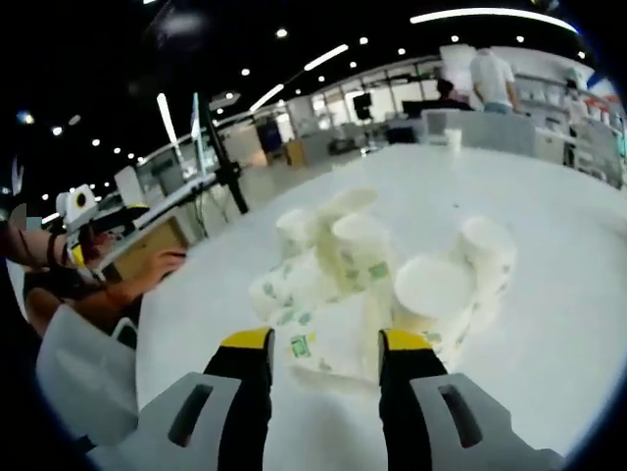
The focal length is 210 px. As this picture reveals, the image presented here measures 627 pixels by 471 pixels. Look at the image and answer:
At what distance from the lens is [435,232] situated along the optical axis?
11.04 inches

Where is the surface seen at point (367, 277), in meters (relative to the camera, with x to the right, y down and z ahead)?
(0.040, 0.034, 0.185)

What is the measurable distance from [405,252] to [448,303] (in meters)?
0.173

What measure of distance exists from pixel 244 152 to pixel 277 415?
6.097 m

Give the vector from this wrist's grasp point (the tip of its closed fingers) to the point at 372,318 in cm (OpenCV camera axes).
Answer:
(2.1, -0.3, 0.2)

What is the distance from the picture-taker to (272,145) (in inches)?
208.67

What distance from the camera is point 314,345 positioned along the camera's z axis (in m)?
0.130

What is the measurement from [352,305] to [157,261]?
0.497 meters

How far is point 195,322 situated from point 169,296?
14.3cm

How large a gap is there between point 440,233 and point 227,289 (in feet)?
1.107

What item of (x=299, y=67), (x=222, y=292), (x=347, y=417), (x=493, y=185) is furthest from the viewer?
(x=299, y=67)

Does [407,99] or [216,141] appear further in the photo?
[407,99]

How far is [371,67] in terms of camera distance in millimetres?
3928

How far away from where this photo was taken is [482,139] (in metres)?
0.638

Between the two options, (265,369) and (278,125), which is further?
(278,125)

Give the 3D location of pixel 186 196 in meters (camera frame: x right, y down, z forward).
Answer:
(-0.361, -0.112, 0.454)

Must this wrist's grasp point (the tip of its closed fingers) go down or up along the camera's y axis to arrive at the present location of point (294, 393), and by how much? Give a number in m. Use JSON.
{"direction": "down", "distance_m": 0.078}

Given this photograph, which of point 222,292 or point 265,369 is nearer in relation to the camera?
point 265,369

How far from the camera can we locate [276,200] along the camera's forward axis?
0.618 meters

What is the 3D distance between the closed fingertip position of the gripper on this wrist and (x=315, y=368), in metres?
0.043

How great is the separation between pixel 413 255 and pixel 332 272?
0.122 metres

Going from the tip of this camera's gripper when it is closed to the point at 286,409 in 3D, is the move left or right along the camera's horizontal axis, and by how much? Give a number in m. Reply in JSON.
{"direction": "left", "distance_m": 0.043}

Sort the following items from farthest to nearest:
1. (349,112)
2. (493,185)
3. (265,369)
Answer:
(349,112)
(493,185)
(265,369)

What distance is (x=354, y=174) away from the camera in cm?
64.5

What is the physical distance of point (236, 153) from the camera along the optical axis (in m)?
5.103

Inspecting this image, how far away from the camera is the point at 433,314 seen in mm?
94

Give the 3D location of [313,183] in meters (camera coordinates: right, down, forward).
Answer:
(-0.032, -0.179, 0.658)
